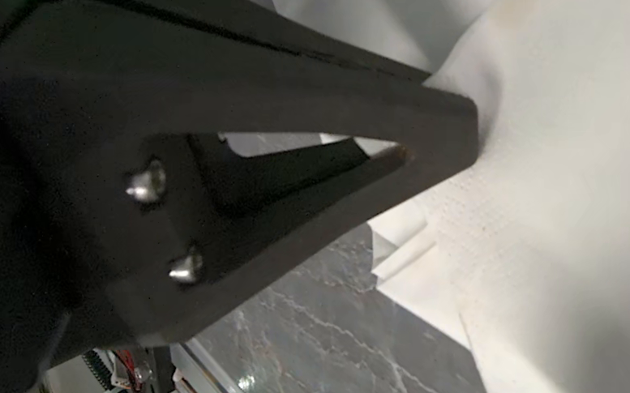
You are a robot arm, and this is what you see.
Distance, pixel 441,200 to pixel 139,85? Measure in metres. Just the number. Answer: 0.067
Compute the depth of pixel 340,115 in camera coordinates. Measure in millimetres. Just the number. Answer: 105
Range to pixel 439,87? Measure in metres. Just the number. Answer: 0.119
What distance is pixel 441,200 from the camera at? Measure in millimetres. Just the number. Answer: 128
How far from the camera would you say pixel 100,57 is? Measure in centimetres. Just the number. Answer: 9.7
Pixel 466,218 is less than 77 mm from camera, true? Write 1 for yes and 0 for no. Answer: 0
